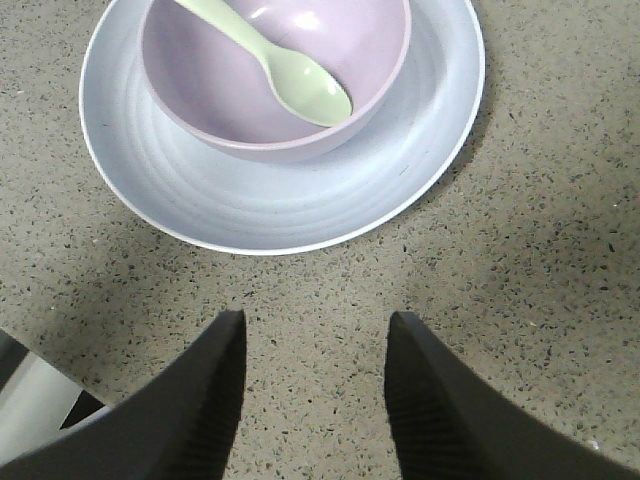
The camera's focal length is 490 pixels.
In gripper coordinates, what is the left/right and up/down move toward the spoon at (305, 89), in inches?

In the gripper's frame, pointing the fingers straight at the spoon at (305, 89) calls for a shift of 0.3 in to the left and 1.6 in up.

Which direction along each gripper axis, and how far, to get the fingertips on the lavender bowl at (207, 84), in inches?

The gripper should go 2.4 in to the left, 1.8 in up and 7.1 in forward.

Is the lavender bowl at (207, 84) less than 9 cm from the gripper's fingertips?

No.

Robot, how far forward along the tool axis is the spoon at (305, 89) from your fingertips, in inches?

Close to 7.4 in.

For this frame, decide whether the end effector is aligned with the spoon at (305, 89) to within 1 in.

No.

